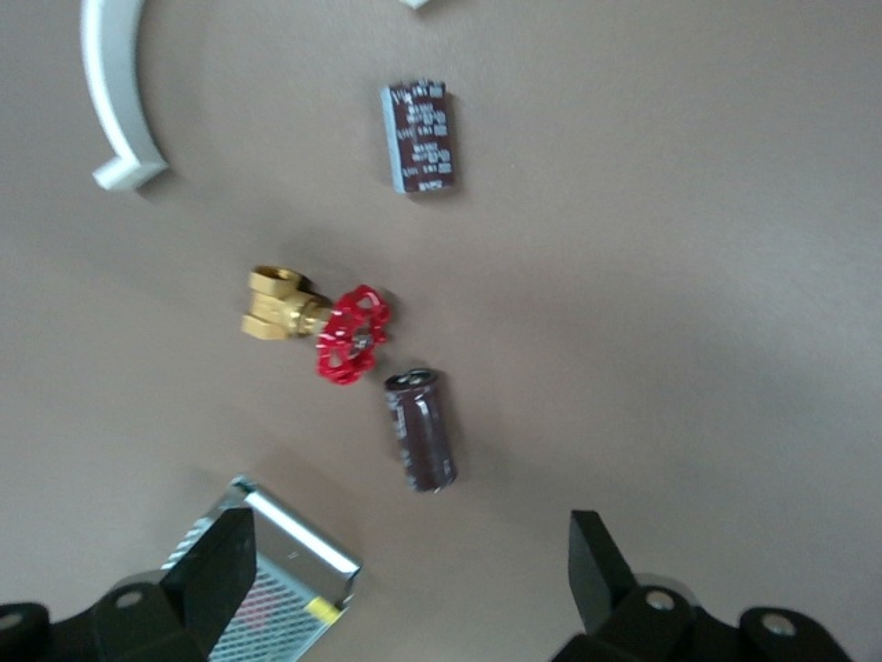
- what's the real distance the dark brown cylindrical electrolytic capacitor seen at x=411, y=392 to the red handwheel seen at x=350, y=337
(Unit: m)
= 0.046
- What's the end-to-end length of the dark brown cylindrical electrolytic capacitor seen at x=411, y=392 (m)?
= 0.066
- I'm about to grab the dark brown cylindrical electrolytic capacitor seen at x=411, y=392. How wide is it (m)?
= 0.026
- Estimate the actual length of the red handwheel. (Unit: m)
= 0.048
